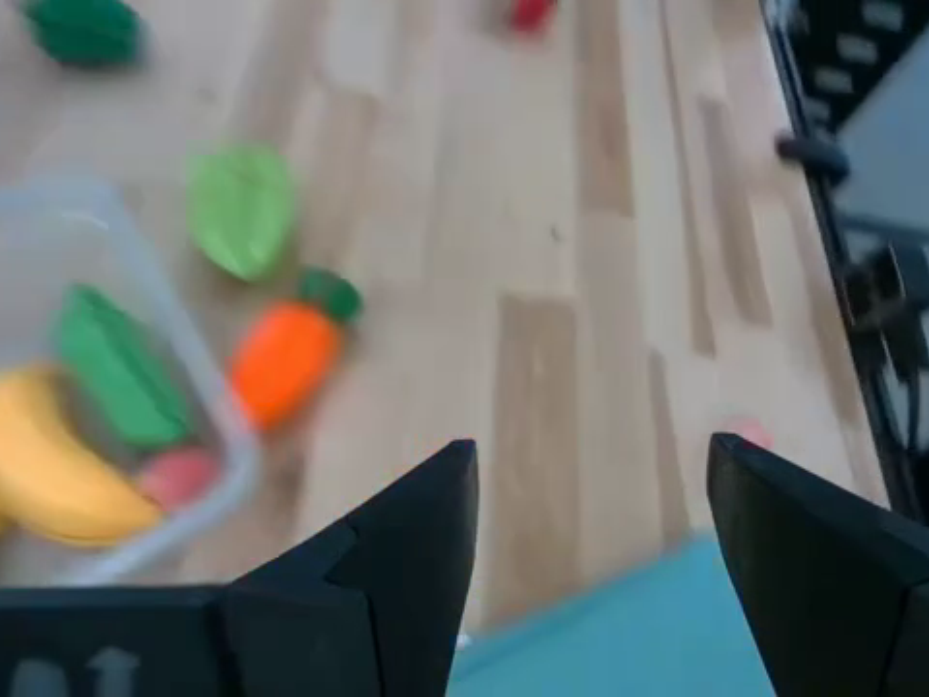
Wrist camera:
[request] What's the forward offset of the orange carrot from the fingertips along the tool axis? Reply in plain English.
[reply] 170 mm forward.
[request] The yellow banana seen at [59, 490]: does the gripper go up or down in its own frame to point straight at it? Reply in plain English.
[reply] It's down.
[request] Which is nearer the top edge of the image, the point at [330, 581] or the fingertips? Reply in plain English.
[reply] The fingertips are nearer the top of the image than the point at [330, 581].
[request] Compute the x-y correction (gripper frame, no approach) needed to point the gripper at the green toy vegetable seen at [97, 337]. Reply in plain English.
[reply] Go 202 mm left and 31 mm down.
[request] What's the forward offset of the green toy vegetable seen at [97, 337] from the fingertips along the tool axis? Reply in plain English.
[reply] 162 mm forward.
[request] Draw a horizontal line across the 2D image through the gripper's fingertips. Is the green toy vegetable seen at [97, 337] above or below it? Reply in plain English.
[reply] The green toy vegetable seen at [97, 337] appears above the gripper's fingertips in the 2D image.
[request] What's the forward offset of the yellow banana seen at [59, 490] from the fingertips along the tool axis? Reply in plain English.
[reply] 110 mm forward.
